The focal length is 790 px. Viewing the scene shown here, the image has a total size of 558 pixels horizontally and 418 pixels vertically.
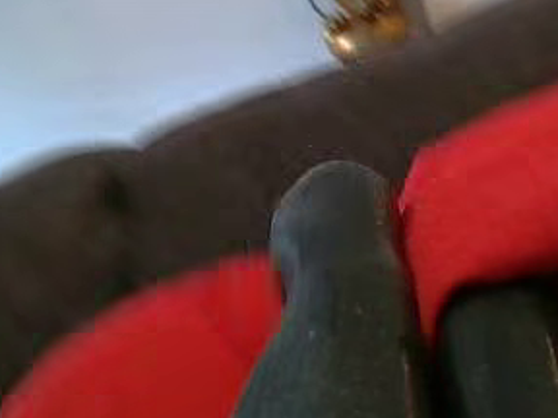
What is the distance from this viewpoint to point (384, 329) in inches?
2.42

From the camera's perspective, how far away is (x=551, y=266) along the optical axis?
6.5cm

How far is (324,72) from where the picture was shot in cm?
66.8

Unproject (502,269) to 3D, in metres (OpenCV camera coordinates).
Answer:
(0.019, 0.005, 0.065)

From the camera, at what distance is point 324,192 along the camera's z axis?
3.22 inches

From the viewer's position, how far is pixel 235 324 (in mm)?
101

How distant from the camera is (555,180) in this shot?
2.60 inches

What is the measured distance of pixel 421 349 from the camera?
6.2 centimetres

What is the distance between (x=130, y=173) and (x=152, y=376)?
621 mm

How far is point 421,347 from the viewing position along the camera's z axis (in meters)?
0.062

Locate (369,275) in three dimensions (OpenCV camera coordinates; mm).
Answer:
(8, 6, 66)

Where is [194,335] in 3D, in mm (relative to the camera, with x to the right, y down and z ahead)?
(-10, 16, 102)

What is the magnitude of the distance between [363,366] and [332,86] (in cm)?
59.8

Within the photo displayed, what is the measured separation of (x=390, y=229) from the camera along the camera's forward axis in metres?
0.073
